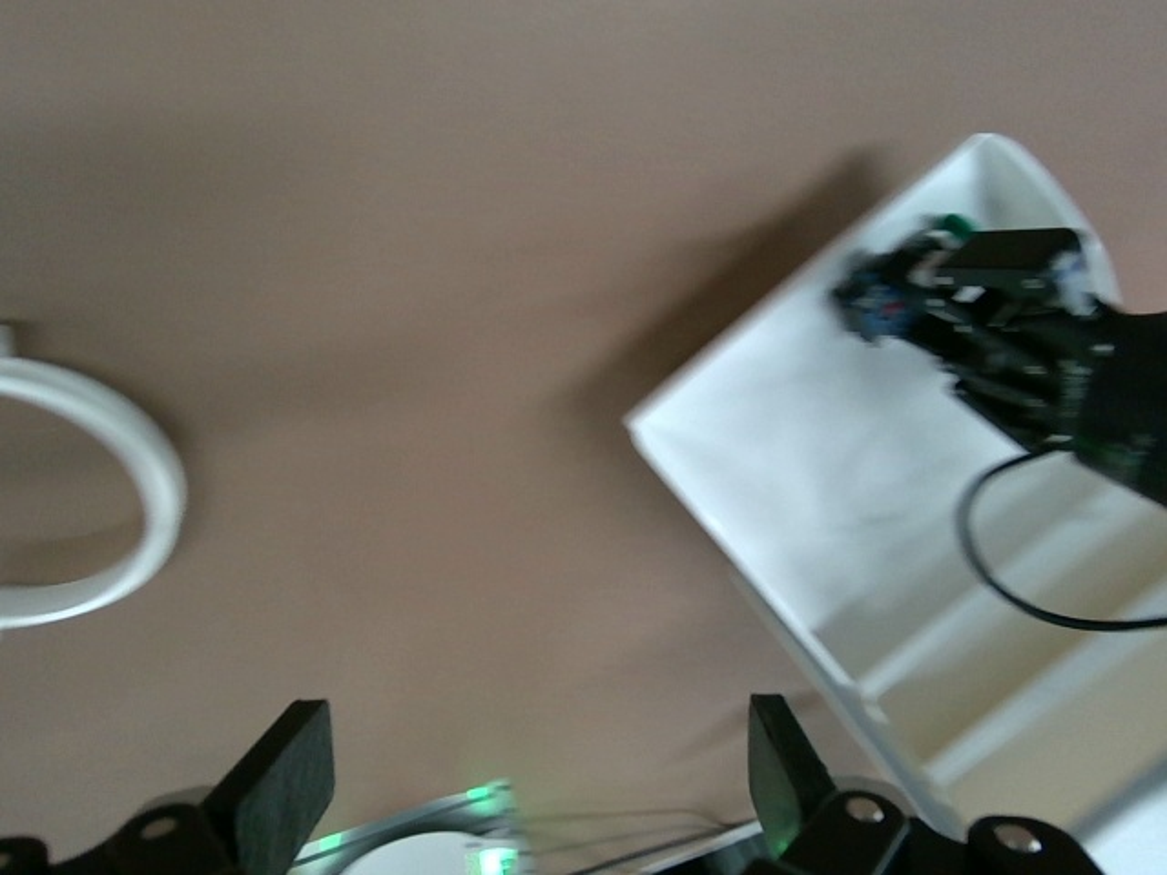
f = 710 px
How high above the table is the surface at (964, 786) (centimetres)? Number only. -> 23.1
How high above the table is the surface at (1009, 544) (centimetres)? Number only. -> 12.5
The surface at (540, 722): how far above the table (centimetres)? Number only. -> 0.0
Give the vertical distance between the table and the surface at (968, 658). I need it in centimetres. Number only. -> 17.2
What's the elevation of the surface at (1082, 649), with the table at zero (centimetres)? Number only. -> 20.9
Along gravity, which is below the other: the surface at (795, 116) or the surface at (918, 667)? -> surface at (795, 116)
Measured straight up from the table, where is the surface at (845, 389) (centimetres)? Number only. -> 2.8
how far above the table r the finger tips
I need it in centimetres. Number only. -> 29.5
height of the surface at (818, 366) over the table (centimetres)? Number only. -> 2.5
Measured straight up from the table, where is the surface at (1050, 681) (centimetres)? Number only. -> 21.3
